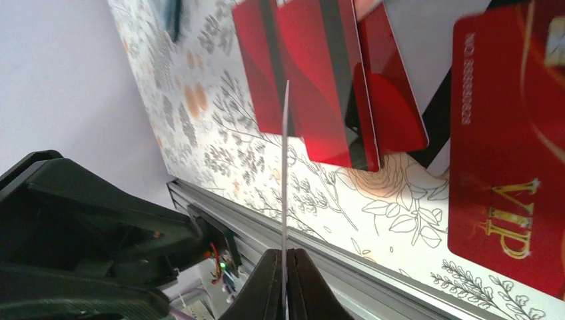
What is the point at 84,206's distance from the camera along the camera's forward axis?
0.417 feet

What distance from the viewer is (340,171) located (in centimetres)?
15.3

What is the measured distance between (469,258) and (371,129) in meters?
0.062

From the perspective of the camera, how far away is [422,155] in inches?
4.29

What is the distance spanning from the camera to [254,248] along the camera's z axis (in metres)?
0.308

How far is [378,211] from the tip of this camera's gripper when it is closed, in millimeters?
63

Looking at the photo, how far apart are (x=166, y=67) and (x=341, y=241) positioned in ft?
1.071

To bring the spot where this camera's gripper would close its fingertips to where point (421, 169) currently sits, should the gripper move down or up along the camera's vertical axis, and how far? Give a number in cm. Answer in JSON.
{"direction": "up", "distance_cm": 3.1}

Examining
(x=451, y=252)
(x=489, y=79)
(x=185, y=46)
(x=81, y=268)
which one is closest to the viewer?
(x=489, y=79)

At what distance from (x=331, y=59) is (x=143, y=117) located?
0.642m

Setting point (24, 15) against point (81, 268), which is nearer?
point (81, 268)

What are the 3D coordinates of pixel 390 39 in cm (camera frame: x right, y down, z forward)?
(3.9, -4.5, 10.4)

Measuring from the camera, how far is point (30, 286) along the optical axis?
9.5 cm

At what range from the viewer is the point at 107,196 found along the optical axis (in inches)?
5.01

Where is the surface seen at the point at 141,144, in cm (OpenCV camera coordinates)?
(-33.4, -4.3, 67.0)

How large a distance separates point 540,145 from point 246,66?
0.545ft

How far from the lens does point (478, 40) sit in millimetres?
82

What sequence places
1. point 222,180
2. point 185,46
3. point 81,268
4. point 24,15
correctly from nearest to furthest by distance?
point 81,268
point 185,46
point 222,180
point 24,15

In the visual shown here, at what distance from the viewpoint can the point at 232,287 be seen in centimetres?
42.7

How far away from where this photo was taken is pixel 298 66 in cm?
15.1

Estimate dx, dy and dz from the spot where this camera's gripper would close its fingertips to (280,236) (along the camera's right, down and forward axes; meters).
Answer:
(-0.004, 0.028, 0.146)

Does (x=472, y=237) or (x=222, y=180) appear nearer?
(x=472, y=237)

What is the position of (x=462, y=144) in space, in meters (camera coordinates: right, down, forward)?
(0.060, -0.006, 0.095)

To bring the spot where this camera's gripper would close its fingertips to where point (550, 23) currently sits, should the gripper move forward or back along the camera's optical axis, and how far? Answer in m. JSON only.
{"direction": "back", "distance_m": 0.027}

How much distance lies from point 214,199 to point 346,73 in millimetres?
311

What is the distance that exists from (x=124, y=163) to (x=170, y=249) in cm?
60.3

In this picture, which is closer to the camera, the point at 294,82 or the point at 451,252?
the point at 451,252
